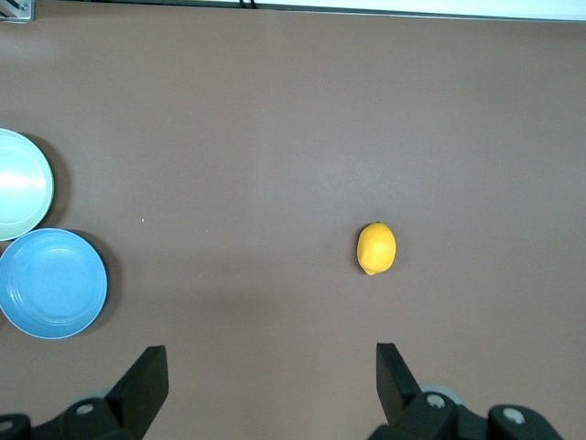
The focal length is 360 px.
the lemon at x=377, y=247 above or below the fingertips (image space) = above
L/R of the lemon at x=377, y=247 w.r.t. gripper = right
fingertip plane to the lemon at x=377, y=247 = 0.422 metres
